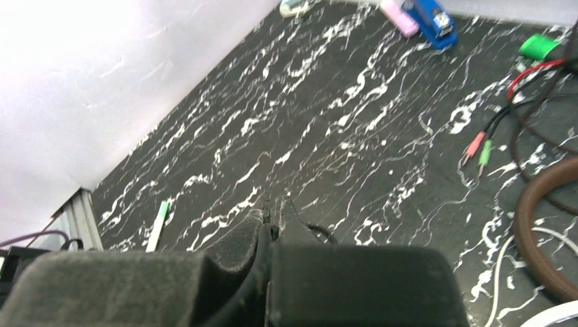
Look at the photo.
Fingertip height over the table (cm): 22.9
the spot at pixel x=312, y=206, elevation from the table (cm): 0.0
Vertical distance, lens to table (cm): 34.7
